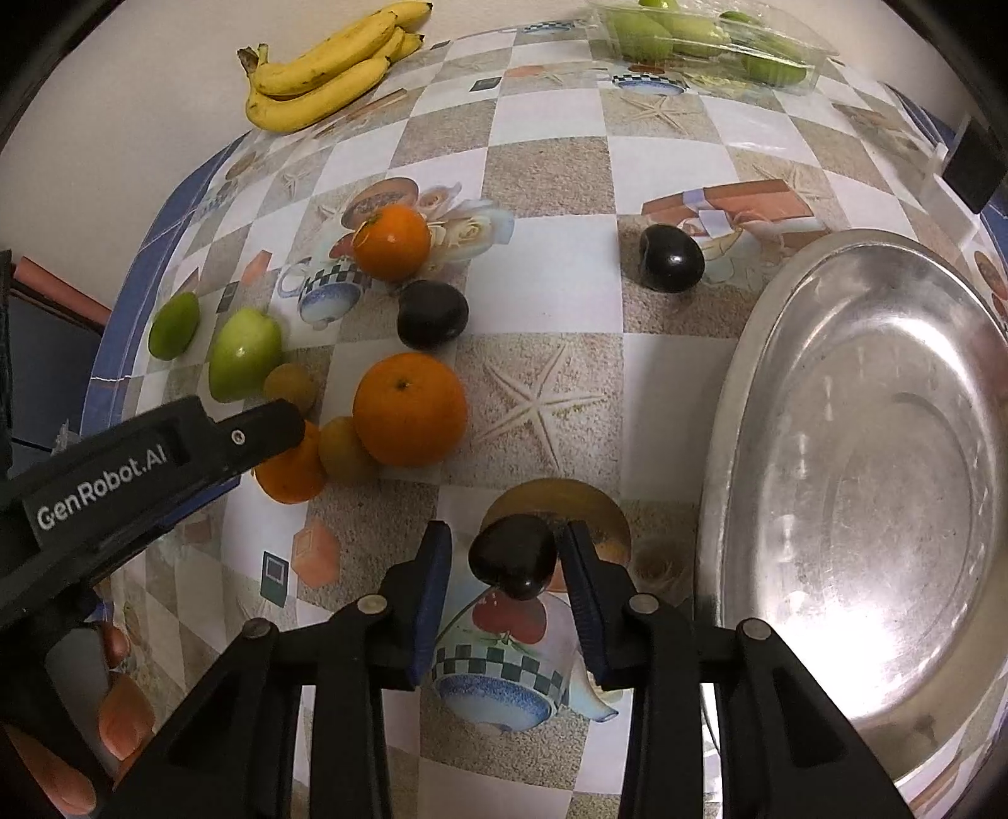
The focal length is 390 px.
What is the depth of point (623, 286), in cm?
14.2
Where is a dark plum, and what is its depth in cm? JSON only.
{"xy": [513, 557], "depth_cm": 11.3}
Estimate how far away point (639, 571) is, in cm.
12.0
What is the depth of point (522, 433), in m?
0.14
